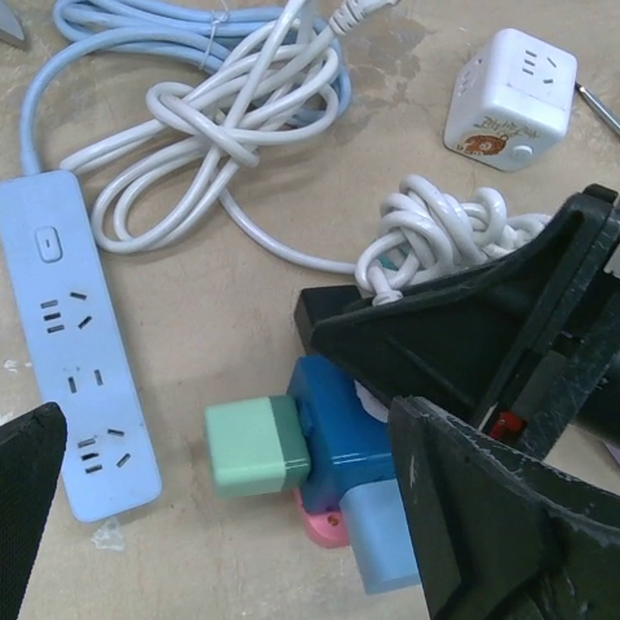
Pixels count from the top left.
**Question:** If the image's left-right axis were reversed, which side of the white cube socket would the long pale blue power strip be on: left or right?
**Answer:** Right

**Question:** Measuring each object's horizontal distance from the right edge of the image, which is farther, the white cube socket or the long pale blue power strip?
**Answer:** The long pale blue power strip

